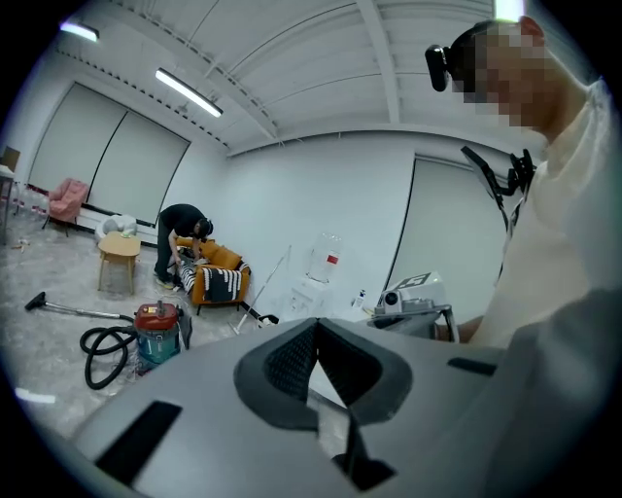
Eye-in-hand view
Need to know if the point at (277, 181) is further from the camera than the point at (274, 268).
Options: Yes | No
Yes
I want to know how far the point at (268, 169) is from the camera.
Options: 15.0 ft | 30.1 ft | 7.4 ft
7.4 ft
What distance is the point at (256, 165) from the camera at?
Options: 29.6 ft | 8.2 ft | 4.3 ft | 15.6 ft
8.2 ft
How far does the point at (251, 318) sit from the point at (274, 268)?
Options: 4.6 ft | 1.5 ft | 7.8 ft | 2.7 ft
2.7 ft
Length of the straight line joining the point at (326, 245) and the point at (268, 169)?
Options: 6.1 ft | 9.7 ft | 3.8 ft
6.1 ft
